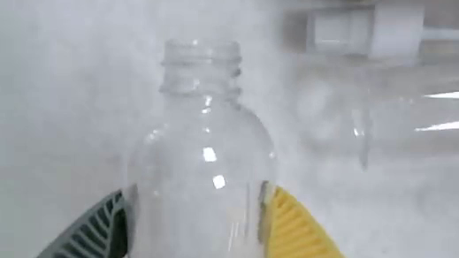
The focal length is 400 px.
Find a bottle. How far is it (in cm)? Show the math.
Position in the image: (198, 169)
Endpoints: (133, 194), (258, 194)
Apparent span = 258 − 133 = 125 px
Physical span ≈ 4.1 cm
Depth = focal length × physical span / apparent span = 400 × 4.1 / 125 = 13.1 cm
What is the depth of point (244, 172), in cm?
12.7
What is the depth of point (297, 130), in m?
0.185
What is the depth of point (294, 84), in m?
0.184
